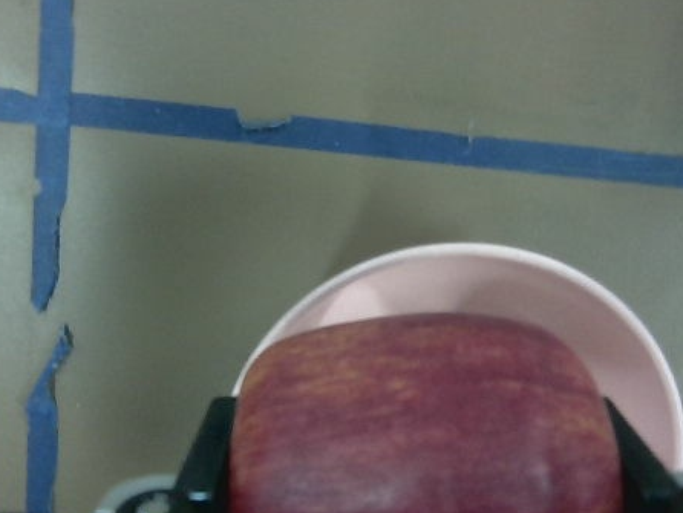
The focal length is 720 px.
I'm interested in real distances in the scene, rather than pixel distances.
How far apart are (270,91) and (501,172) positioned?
75 mm

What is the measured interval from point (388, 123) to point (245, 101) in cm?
4.3

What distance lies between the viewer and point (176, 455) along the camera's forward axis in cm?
23.8

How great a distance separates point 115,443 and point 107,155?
9.4 cm

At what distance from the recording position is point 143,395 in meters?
0.234

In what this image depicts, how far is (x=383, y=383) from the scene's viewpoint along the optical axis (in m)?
0.122

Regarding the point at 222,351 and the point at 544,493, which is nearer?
the point at 544,493

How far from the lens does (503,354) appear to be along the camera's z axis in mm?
127

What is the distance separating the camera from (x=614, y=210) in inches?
8.90

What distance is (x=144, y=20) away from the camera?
21.1cm

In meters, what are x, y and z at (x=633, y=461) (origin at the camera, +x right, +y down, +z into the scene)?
(0.050, 0.035, 0.122)

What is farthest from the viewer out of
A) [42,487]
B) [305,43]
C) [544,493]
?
[42,487]

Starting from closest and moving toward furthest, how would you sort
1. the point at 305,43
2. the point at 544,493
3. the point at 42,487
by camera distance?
the point at 544,493 < the point at 305,43 < the point at 42,487

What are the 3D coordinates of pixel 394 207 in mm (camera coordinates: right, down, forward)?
(17, -15, 224)

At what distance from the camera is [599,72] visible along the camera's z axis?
21.8 cm

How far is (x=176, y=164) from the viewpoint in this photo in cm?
21.9

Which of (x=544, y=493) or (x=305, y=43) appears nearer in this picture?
(x=544, y=493)

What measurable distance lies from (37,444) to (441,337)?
0.165 m

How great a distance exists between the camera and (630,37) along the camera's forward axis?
0.708 feet

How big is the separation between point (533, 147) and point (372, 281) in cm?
6.8

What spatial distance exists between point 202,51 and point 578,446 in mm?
155

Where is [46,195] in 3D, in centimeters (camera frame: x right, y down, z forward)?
(-9.0, -1.9, 22.0)

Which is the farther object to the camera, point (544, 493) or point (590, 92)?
point (590, 92)
